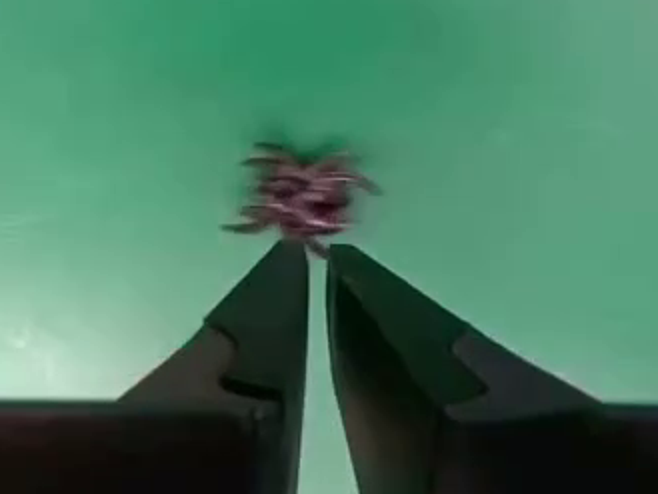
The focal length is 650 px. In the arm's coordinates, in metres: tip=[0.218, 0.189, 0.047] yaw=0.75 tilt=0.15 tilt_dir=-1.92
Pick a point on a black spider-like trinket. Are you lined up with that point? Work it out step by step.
Black spider-like trinket: pixel (301, 193)
Where the gripper would land: (329, 166)
Offset right in the picture ≈ -0.006 m
Offset up in the picture ≈ -0.007 m
Picture right, in the arm's axes = (cos(yaw), sin(yaw)) = (cos(0.75), sin(0.75)) = (0.732, 0.682)
Picture up, in the arm's axes = (-sin(yaw), cos(yaw)) = (-0.682, 0.732)
Move = offset right · picture right + offset up · picture up = -0.006 · (0.732, 0.682) + (-0.007) · (-0.682, 0.732) = (0.000, -0.009) m
New position = tip + move = (0.218, 0.189) + (0.000, -0.009) = (0.218, 0.180) m
Length of the move = √(0.000² + (-0.009)²) = 0.009 m
Lined up (within 0.02 m)? 0.009 < 0.02, so yes
